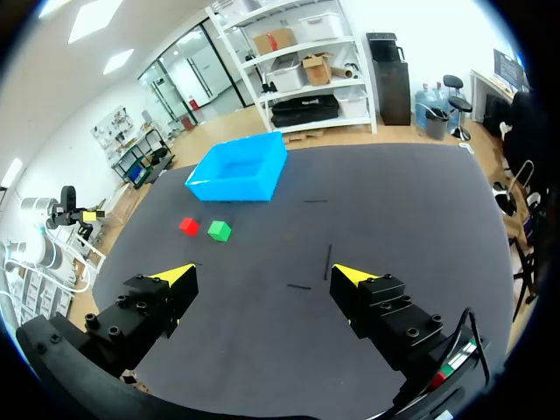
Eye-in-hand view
The distance from the camera to the red cube near (189, 226) comes out to 40.1 cm.
In camera coordinates, the spot at (401, 91) has a depth of 117.8 cm.
As the crow flies, the red cube near (189, 226) to the spot at (115, 152) is 466.7 cm.
